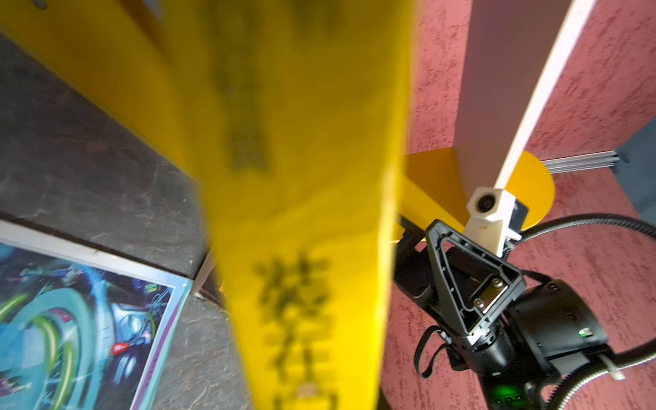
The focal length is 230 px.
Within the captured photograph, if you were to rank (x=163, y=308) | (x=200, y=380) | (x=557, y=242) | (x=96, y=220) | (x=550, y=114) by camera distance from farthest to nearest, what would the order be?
(x=557, y=242)
(x=550, y=114)
(x=200, y=380)
(x=163, y=308)
(x=96, y=220)

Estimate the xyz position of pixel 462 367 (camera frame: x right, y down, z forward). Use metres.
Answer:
(0.150, 0.168, 0.253)

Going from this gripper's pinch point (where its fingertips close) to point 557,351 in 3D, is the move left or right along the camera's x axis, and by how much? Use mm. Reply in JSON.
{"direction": "right", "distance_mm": 220}

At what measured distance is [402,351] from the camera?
71.4 cm

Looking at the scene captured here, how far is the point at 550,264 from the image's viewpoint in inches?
27.05

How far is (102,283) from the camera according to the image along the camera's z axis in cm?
21.9

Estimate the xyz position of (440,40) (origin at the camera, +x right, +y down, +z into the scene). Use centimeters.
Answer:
(23.7, -31.5, 47.7)

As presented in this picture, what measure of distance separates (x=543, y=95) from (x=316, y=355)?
253 mm

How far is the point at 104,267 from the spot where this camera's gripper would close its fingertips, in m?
0.24

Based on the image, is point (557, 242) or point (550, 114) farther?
point (557, 242)

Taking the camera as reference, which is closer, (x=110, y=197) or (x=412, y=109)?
(x=110, y=197)

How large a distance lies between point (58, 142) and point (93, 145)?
25mm

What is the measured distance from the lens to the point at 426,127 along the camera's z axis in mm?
682

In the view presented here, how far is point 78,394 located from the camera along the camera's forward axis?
0.20m

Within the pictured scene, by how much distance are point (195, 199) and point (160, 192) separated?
5.1 cm

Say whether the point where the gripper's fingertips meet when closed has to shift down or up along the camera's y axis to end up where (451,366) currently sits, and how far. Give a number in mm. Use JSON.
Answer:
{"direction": "down", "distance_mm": 121}

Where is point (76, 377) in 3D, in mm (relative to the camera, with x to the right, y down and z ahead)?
(-215, 141, 199)

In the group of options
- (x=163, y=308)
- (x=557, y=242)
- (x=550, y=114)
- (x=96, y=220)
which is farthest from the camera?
(x=557, y=242)

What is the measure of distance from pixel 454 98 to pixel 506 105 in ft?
1.34

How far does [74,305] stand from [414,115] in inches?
28.19

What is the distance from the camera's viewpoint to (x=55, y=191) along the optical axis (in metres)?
0.20

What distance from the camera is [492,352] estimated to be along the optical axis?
9.08 inches

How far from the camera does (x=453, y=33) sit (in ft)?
1.53

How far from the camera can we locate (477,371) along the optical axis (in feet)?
0.80

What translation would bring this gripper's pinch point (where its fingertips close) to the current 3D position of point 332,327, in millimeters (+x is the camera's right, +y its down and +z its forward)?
(3, -19, -30)

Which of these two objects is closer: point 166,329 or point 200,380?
point 166,329

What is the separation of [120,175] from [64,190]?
47mm
